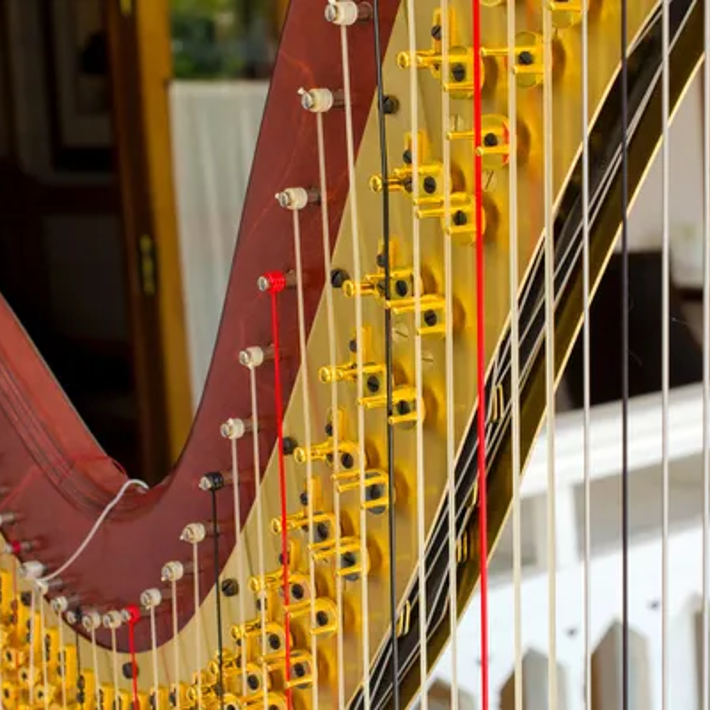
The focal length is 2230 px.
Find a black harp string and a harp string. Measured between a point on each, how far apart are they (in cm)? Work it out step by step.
Black harp string: at (219, 590), depth ≈ 96.2 cm
Harp string: at (359, 359), depth ≈ 84.9 cm
Gap in the image plane ≈ 11.8 cm
Depth gap = 96.2 − 84.9 = 11.3 cm
Total distance = √(gap in the image plane² + depth gap²) = √(11.8² + 11.3²) = 16.3 cm
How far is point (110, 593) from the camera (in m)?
1.077
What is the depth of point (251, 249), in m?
0.898
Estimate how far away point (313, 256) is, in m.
0.873
